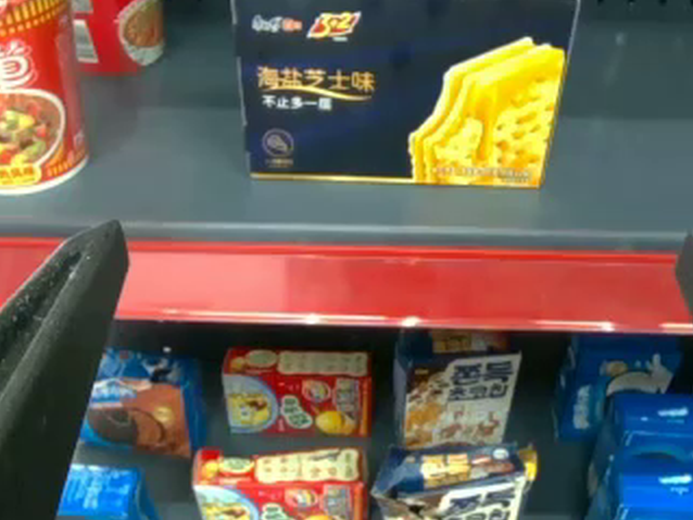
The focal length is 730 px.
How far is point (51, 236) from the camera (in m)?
0.356
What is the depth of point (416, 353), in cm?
61.0
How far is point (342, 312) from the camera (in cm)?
35.8
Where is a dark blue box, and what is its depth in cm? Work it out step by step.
Position in the image: (398, 75)
Opposite edges: (239, 70), (560, 81)
Apparent size = √((560 - 239)² + (81 - 70)²) = 321 px
True size ≈ 15.3 cm
Depth = focal length · true size / apparent size = 730 · 15.3 / 321 = 34.8 cm
